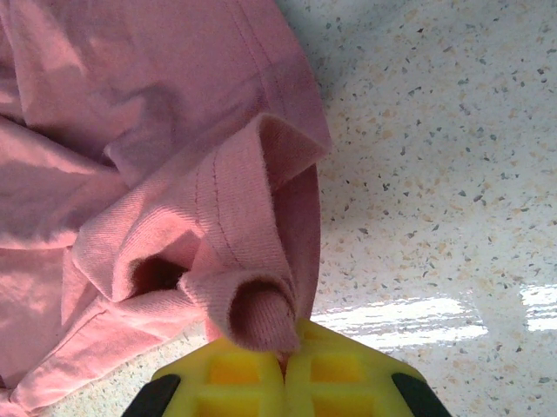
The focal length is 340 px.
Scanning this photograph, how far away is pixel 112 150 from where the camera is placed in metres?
0.20

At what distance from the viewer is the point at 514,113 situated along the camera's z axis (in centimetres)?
12.6

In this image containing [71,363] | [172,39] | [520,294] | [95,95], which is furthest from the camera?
[71,363]

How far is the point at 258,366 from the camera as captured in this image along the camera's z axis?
0.228 feet

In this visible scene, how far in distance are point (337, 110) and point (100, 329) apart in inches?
8.44

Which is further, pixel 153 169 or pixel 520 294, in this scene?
pixel 153 169

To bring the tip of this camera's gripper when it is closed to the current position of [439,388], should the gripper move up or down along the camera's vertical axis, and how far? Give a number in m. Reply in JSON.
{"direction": "down", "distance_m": 0.047}

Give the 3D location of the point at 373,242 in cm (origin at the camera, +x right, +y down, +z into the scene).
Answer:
(4.4, 1.4, 15.8)

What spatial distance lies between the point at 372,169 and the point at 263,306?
96 millimetres

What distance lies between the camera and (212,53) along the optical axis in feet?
0.56

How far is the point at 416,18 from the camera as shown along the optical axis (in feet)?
0.44

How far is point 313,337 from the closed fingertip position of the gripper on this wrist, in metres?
0.02

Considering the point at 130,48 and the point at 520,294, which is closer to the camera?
the point at 520,294

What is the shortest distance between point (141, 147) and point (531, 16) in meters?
0.18

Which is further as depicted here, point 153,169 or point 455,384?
point 153,169

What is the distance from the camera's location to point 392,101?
0.473 feet

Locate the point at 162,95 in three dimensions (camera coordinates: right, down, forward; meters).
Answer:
(-0.066, -0.065, 0.189)

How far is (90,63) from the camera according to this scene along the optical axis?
20.6cm

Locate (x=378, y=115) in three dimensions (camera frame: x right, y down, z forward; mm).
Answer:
(43, -42, 148)

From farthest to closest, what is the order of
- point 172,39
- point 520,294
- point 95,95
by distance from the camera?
1. point 95,95
2. point 172,39
3. point 520,294

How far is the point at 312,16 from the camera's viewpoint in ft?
0.50

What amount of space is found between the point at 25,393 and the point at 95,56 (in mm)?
299

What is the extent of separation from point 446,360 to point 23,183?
0.30m

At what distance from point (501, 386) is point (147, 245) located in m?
0.16

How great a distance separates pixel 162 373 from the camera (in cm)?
6.4

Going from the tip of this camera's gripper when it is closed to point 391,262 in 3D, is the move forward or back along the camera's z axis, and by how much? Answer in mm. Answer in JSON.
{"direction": "forward", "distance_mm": 63}

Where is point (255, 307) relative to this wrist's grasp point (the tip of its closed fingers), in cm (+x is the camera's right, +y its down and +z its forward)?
(-0.7, -1.3, -1.5)
